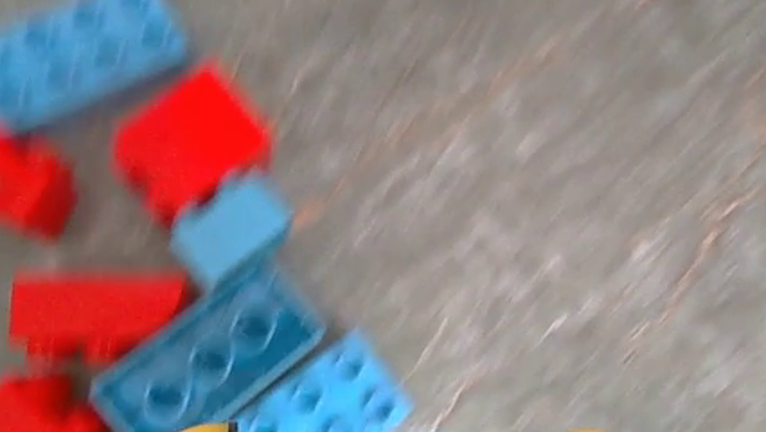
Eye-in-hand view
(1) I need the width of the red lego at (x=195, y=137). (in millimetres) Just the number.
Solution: 42
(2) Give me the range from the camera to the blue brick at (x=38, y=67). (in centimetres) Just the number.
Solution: 22.3
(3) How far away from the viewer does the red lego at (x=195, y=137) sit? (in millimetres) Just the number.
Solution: 216
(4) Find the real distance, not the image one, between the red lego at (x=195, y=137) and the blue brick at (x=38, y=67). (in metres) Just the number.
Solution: 0.057
